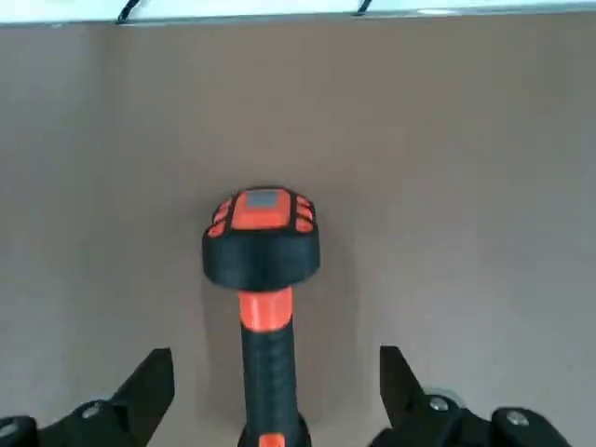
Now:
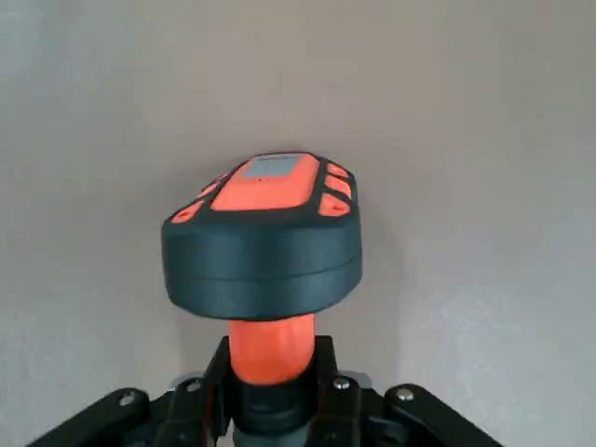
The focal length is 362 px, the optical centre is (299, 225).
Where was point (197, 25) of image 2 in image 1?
[207, 101]
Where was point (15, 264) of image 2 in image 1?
[87, 265]
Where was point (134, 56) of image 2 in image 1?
[165, 123]
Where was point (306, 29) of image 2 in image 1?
[281, 102]
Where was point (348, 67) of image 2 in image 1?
[310, 127]
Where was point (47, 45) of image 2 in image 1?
[107, 117]
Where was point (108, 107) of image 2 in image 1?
[148, 158]
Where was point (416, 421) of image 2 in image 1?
on the gripper
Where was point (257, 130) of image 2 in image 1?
[249, 171]
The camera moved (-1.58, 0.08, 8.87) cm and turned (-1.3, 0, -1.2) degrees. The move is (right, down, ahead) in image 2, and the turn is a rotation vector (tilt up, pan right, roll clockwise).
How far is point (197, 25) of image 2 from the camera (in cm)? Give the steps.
Match in image 1: (207, 101)
Lens distortion: small
With the camera's turn undone = (207, 101) rotated by (1.3, 0, 1.2) degrees = (209, 90)
Disparity in y = 90 - 25 = 65 px
Pixels from centre = 90 - 225 = -135 px
Depth = (focal length * move down - pixels from centre * move ahead) / disparity = (362 * 0.08 - (-135) * 8.87) / 65 = (28.96 - (-1197.45)) / 65 = 1226.41 / 65 = 18.9 cm
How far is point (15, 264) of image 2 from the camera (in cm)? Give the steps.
Match in image 1: (87, 265)
Lens distortion: small
With the camera's turn undone = (87, 265) rotated by (1.3, 0, 1.2) degrees = (87, 252)
Disparity in x = 87 - 15 = 72 px
Pixels from centre = 87 - 299 = -212 px
Depth = (focal length * move right - pixels from centre * move ahead) / disparity = (362 * (-1.58) - (-212) * 8.87) / 72 = (-571.96 - (-1880.44)) / 72 = 1308.48 / 72 = 18.2 cm
